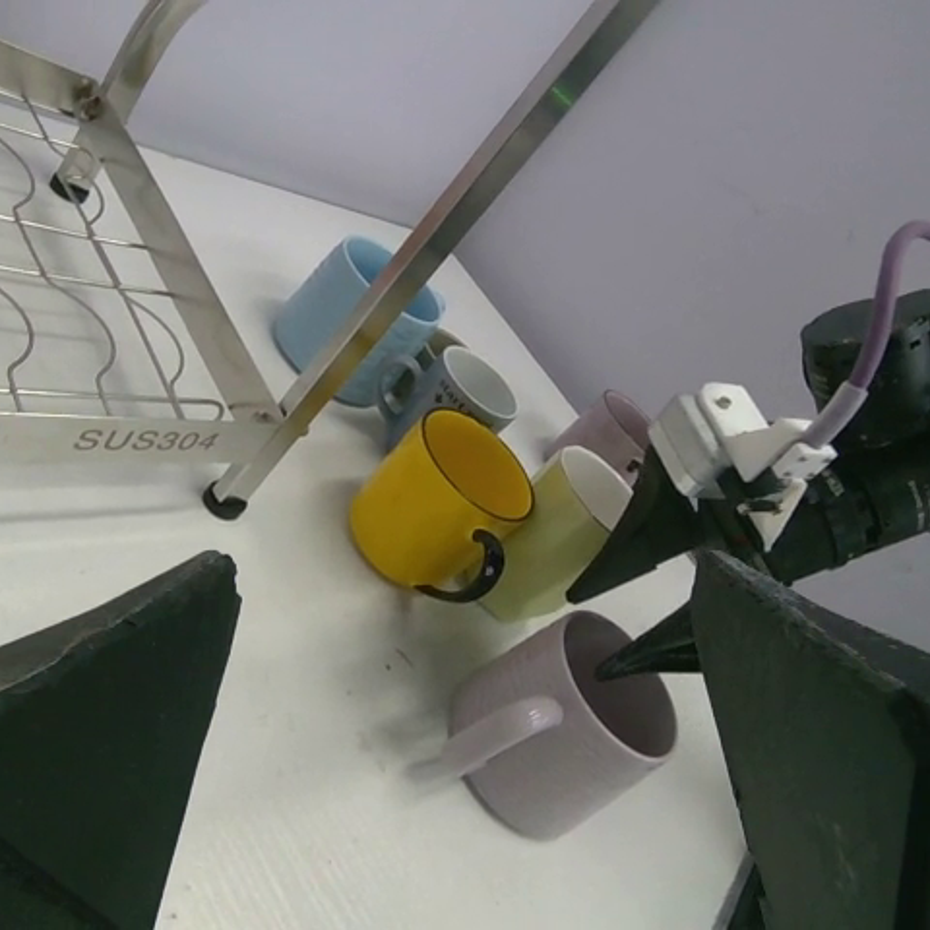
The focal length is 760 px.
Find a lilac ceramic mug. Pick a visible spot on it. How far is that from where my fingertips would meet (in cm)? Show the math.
Where the fingertips would meet: pixel (466, 565), depth ≈ 14.9 cm
Lilac ceramic mug: pixel (549, 744), depth ≈ 37.8 cm
Ahead = object depth - fingertip depth = 37.8 - 14.9 = 22.9 cm
Right of the fingertips ≈ 4.2 cm
Down from the fingertips ≈ 11.8 cm
Total distance = sqrt(ahead^2 + right^2 + down^2) = sqrt(22.9^2 + 4.2^2 + 11.8^2) = 26.1 cm
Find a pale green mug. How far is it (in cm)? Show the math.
Location: (584, 495)
Edge pixels: (503, 619), (600, 458)
Apparent span = sqrt((600 - 503)^2 + (619 - 458)^2) = 188 px
True span ≈ 12.7 cm
Distance from the camera = focal length * true span / apparent span = 760 * 12.7 / 188 = 51.3 cm
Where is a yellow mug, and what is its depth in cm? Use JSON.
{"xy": [450, 493], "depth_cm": 42.8}
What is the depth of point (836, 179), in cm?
76.7
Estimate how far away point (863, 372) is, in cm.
30.1
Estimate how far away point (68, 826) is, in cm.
8.6
